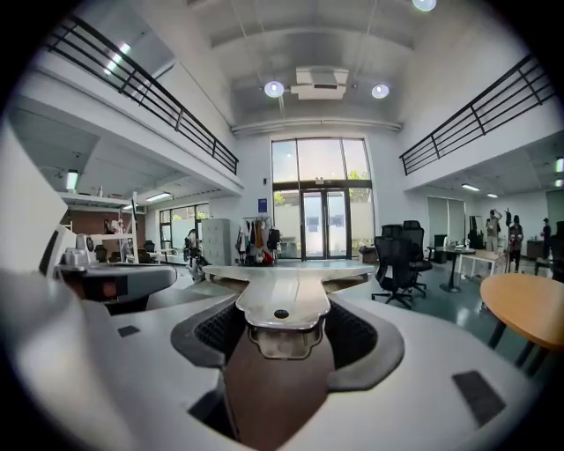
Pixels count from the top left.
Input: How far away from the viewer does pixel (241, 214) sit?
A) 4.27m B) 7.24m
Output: A)
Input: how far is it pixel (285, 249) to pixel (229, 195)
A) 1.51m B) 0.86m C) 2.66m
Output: C)
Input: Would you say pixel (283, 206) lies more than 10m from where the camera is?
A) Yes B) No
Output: B)
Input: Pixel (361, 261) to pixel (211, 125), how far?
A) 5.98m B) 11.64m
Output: A)
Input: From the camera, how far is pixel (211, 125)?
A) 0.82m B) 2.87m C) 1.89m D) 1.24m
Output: B)
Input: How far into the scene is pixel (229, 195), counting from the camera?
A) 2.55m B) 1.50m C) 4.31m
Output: C)
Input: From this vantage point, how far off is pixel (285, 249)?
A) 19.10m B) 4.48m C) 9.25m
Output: B)
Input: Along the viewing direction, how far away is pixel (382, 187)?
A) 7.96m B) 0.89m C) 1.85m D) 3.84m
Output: D)
